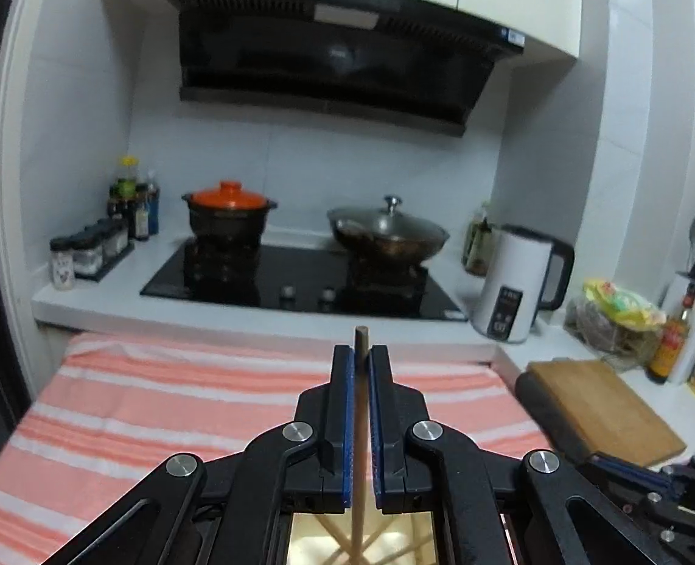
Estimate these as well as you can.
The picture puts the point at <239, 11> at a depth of 73.8 cm.
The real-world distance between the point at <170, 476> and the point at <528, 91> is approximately 131.0 cm.
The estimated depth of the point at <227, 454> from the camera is 47.0 cm.
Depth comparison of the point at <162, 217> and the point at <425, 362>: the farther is the point at <162, 217>.
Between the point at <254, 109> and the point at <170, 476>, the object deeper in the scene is the point at <254, 109>.
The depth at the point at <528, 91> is 100.8 cm.
